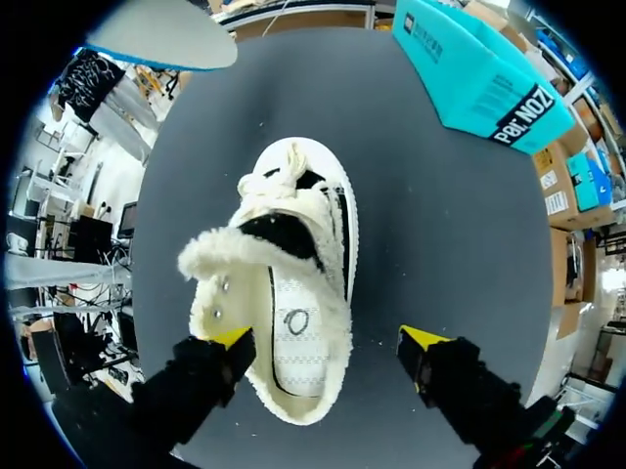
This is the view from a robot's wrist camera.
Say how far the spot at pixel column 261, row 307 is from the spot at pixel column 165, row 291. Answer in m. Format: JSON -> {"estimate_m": 0.157}
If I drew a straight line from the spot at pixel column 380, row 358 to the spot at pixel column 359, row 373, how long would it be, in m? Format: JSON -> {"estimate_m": 0.028}
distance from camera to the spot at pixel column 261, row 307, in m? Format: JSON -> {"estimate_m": 0.169}
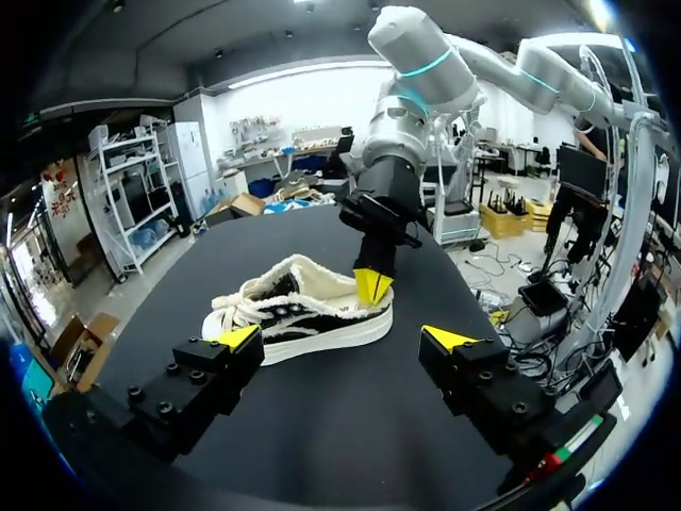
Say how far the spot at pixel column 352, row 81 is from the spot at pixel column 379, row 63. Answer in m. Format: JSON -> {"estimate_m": 0.706}
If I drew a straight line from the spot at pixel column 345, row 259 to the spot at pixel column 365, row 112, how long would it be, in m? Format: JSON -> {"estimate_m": 4.491}
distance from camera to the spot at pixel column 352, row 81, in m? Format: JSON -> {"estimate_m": 3.636}
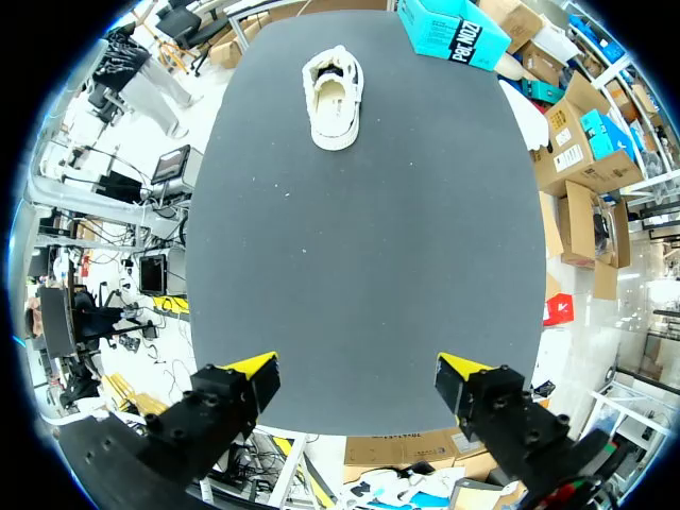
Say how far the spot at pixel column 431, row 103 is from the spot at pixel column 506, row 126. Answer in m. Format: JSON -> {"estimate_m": 0.181}
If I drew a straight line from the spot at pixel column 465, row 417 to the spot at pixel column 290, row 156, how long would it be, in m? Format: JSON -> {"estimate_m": 0.399}
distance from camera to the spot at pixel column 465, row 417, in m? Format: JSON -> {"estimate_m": 0.065}
